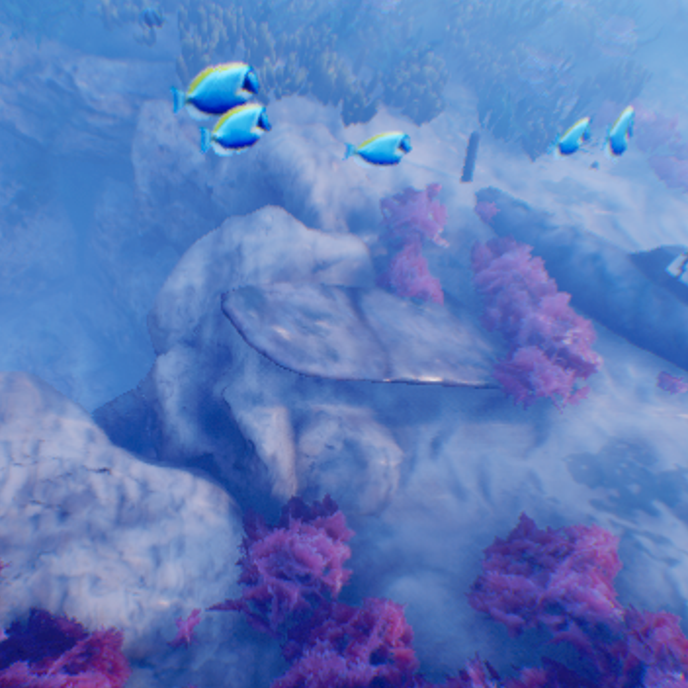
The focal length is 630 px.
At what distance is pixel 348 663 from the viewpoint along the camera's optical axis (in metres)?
5.05

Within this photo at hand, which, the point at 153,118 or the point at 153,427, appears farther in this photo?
the point at 153,118

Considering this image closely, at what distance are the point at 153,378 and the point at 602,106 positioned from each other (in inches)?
492

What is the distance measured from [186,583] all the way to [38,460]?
247cm

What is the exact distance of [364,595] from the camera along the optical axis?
6.45 metres

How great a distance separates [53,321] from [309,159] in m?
7.96

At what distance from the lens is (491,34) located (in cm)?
1631

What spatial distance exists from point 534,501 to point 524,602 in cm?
165

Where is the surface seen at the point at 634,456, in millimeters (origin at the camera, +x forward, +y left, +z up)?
(8046, -3392, -1396)

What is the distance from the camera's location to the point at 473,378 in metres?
8.41

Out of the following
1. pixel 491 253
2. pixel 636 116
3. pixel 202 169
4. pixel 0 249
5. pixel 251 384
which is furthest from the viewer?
pixel 636 116

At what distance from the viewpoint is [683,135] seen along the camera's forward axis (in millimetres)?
16393

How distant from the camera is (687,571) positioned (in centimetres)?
664

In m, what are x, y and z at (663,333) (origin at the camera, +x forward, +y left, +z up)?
(9.99, -4.50, 0.08)

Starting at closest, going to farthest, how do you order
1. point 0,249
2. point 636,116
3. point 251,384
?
point 251,384, point 0,249, point 636,116

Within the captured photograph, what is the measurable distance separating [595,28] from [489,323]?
11469mm

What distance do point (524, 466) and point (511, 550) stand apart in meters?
1.51

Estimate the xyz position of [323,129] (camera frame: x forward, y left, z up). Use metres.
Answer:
(11.86, 0.47, 3.81)

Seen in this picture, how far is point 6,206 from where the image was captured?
12682 mm

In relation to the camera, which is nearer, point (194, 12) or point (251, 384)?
point (251, 384)

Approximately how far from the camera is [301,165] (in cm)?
1074

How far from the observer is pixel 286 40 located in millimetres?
12498

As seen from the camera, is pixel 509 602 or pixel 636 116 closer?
pixel 509 602
